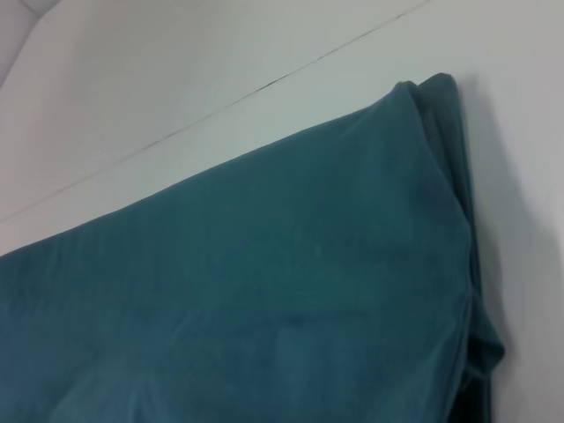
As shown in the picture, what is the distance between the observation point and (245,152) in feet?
1.280

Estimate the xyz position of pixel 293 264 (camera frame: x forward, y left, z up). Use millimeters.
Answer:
(295, -3, -28)

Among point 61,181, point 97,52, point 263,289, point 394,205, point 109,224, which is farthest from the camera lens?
point 97,52

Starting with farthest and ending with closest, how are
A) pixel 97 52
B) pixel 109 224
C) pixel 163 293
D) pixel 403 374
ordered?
pixel 97 52, pixel 109 224, pixel 163 293, pixel 403 374

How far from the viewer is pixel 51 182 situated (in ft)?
1.972

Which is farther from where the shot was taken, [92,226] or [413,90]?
[92,226]

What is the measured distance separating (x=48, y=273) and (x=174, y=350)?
211mm

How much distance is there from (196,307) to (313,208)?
97 millimetres

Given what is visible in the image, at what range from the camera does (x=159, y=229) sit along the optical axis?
404mm

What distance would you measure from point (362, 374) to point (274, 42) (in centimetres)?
30.8

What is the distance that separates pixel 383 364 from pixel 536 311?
64mm

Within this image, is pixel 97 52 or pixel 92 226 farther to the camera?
pixel 97 52

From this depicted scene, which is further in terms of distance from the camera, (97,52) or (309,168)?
(97,52)

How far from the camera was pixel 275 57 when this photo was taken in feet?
1.431

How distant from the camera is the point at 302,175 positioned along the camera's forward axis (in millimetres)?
320

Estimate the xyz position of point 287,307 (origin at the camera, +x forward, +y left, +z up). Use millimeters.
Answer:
(283, 0, -50)

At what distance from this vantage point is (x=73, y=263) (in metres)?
0.455

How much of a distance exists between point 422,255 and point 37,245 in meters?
0.405

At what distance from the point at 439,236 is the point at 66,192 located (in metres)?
0.437

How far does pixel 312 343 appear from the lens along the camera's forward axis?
26.2 cm

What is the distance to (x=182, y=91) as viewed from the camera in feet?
1.679

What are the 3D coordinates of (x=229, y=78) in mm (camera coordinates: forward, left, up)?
(467, 50, 118)

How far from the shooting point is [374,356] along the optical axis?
0.763 feet
